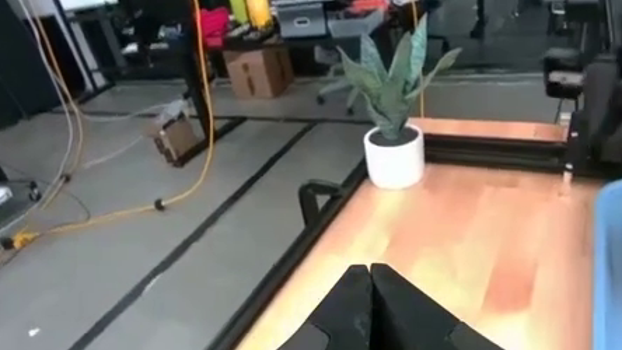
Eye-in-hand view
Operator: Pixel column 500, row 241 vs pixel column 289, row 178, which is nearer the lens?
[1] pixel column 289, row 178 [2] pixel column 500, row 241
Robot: 2
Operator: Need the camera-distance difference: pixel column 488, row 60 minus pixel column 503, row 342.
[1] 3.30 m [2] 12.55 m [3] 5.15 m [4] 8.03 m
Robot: 1
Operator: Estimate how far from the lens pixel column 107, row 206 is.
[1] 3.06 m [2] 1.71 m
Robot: 1
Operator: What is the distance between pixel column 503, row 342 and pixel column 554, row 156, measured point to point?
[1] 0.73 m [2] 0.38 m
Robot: 2
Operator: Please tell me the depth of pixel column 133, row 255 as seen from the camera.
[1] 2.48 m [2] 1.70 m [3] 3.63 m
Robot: 1
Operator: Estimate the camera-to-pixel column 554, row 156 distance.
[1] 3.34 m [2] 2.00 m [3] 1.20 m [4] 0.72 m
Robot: 4
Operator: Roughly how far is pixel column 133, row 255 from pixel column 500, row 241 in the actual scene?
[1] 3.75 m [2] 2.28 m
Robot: 2
